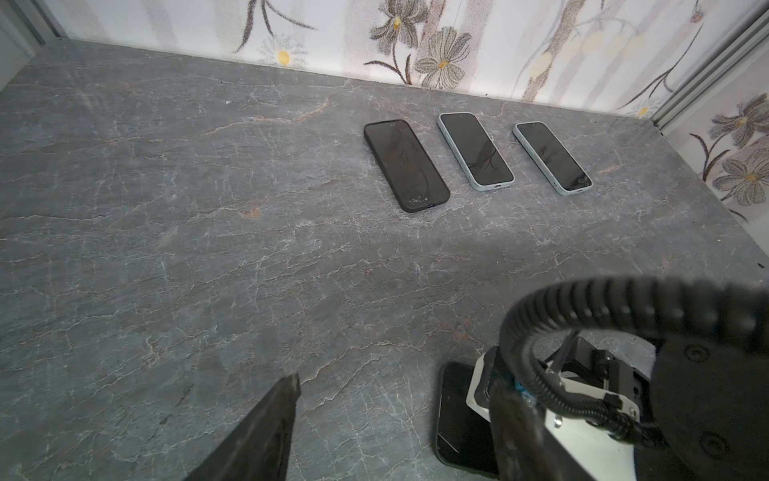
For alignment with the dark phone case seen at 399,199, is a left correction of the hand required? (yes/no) No.
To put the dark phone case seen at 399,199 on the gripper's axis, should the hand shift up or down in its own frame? Down.
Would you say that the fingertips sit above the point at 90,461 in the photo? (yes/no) Yes.
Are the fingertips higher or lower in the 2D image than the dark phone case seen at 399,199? Lower.
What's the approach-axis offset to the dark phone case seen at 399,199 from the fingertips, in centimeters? 26.3 centimeters.
